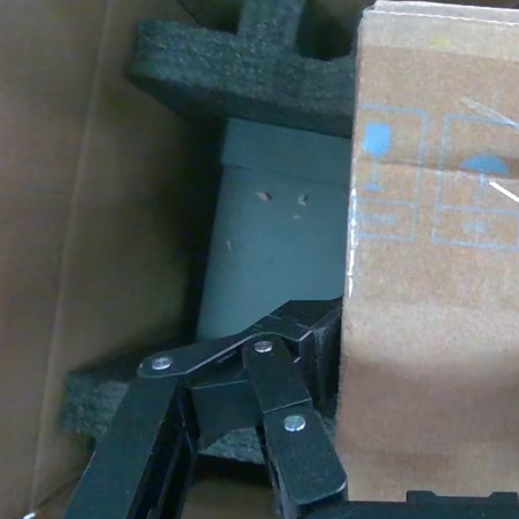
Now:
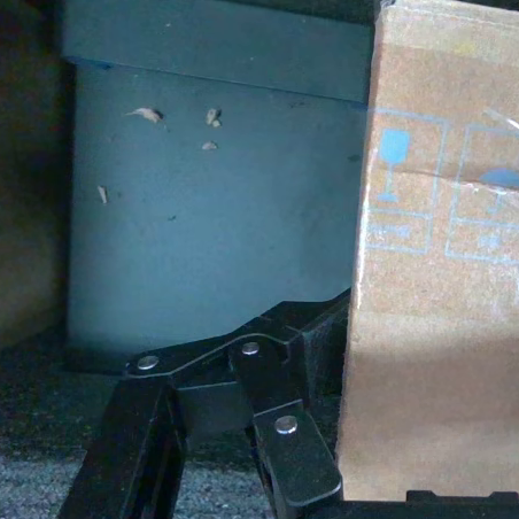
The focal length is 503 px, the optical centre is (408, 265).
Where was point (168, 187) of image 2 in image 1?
[269, 242]
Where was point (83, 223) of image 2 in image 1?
[215, 262]
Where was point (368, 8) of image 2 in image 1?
hidden
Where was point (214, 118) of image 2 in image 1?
[302, 200]
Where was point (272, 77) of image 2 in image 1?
[340, 177]
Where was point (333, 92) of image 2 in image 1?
hidden
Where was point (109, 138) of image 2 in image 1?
[238, 210]
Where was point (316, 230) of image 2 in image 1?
hidden
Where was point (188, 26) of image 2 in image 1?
[293, 146]
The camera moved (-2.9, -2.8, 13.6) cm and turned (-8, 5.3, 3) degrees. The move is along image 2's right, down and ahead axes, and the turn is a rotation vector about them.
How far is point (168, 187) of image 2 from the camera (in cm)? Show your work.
Match in image 1: (269, 242)
Lens distortion: small
Without the rotation = (269, 242) rotated by (8, -5.3, -3) degrees = (212, 178)
Shift in x = 212 − 168 = 44 px
Pixels from centre = 212 − 408 = -196 px
Depth = (focal length × move right − pixels from centre × move ahead) ÷ shift = (503 × (-2.9) − (-196) × 13.6) ÷ 44 = (-1458.7 − (-2665.6)) ÷ 44 = 1206.9 ÷ 44 = 27.4 cm
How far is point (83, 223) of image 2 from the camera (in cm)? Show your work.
Match in image 1: (215, 262)
Lens distortion: small
Without the rotation = (215, 262) rotated by (8, -5.3, -3) degrees = (156, 202)
Shift in x = 156 − 83 = 73 px
Pixels from centre = 156 − 408 = -252 px
Depth = (focal length × move right − pixels from centre × move ahead) ÷ shift = (503 × (-2.9) − (-252) × 13.6) ÷ 73 = (-1458.7 − (-3427.2)) ÷ 73 = 1968.5 ÷ 73 = 27.0 cm
